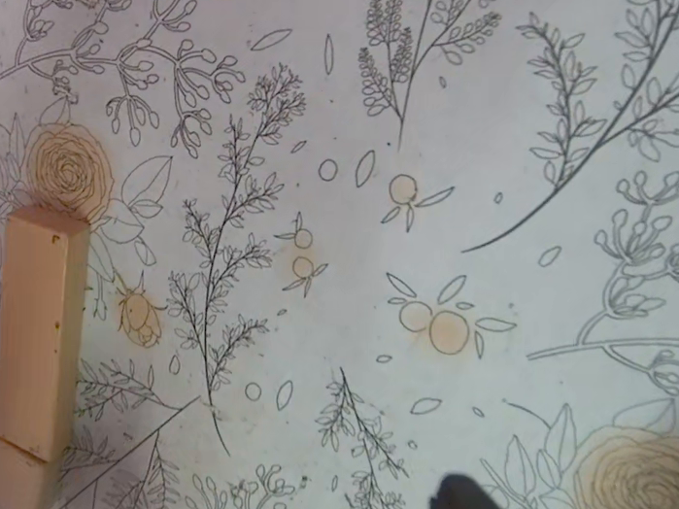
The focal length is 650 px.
Prompt: the depth at the surface at [114, 446]? Answer in centimetres.
Response: 26.1

Prompt: quick q: the surface at [167, 102] under 16cm from the cam?
Response: nope

Prompt: distance from the surface at [398, 320] to the surface at [167, 102]? Answer in centimetres.
Response: 10.0

Prompt: What's the camera's distance to the surface at [523, 177]? Answer in centimetres.
Response: 19.8

Prompt: Say the depth of the surface at [626, 75]. Answer in centimetres.
Response: 18.5

Prompt: How far does the surface at [50, 142] lie from the point of view of this shot? Answer in centimetres.
Response: 22.7

Prompt: Estimate how far from the lens the surface at [96, 349] is. Answer in centimetres.
Response: 25.0

